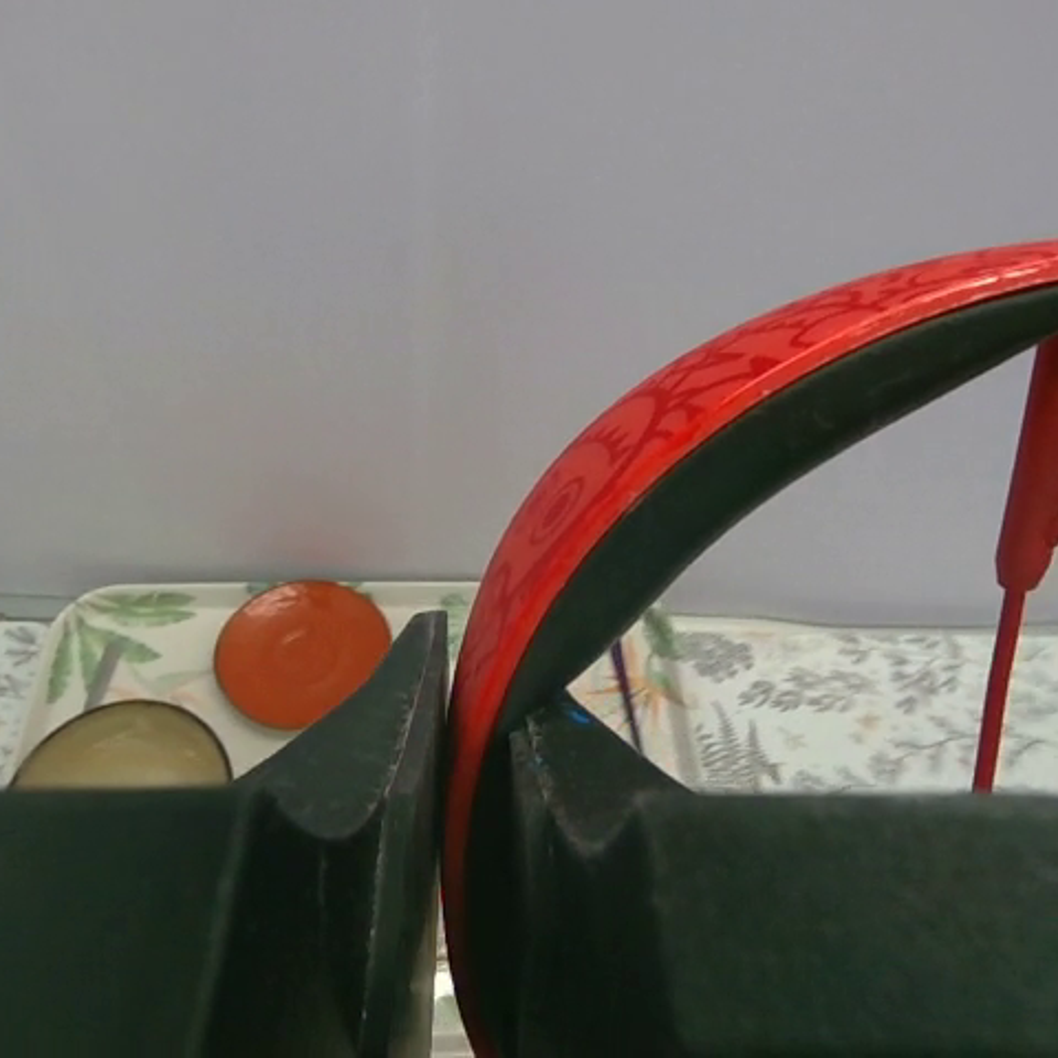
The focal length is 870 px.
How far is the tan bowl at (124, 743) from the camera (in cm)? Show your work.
Real size ≈ 10.5 cm
Opposite edges: (40, 743), (221, 743)
Apparent size = 221 − 40 = 181 px
Distance = focal length × real size ÷ apparent size = 870 × 10.5 ÷ 181 = 50.5 cm
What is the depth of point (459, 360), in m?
0.487
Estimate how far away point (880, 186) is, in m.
0.399
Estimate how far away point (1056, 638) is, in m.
0.672
